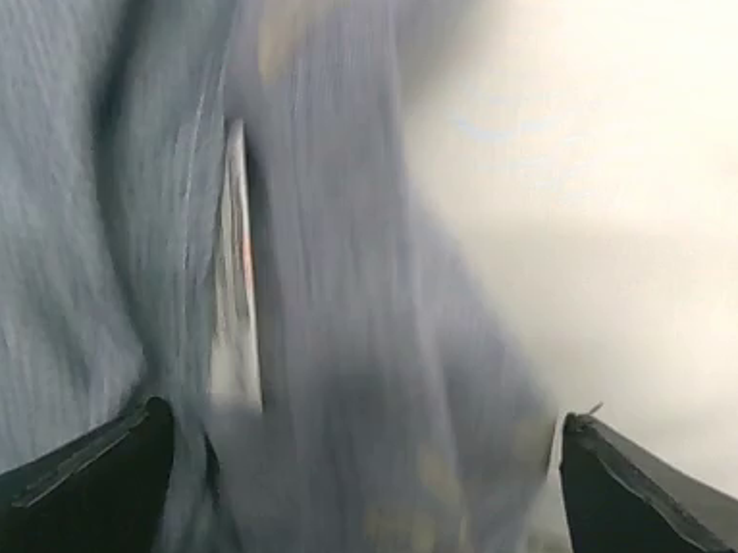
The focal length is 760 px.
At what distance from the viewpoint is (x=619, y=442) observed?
121 millimetres

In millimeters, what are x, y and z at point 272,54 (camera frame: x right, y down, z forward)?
(-15, -35, 124)

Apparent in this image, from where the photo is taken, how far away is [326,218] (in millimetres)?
125

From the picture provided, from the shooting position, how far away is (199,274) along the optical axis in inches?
5.16

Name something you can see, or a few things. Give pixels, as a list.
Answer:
- pillow (706, 197)

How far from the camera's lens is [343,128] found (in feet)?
0.407

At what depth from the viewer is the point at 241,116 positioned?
12.5 centimetres

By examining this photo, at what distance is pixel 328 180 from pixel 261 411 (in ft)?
0.137

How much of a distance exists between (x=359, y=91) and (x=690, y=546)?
0.272 ft

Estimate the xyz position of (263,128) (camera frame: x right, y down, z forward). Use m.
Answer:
(-0.017, -0.024, 0.125)

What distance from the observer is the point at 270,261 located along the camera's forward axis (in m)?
0.127

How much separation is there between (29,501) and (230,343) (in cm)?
4.4

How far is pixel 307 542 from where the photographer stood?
13.7 cm

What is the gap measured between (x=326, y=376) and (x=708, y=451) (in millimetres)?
107

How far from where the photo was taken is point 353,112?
0.124 m
